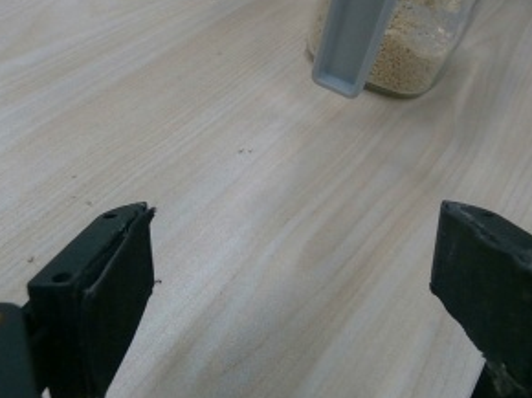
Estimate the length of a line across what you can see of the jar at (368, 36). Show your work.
True span ≈ 7.0 cm
Edge pixels: (309, 36), (461, 36)
Apparent span = 461 − 309 = 152 px
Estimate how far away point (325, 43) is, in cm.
15.3
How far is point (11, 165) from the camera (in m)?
0.157
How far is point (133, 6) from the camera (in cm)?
22.6
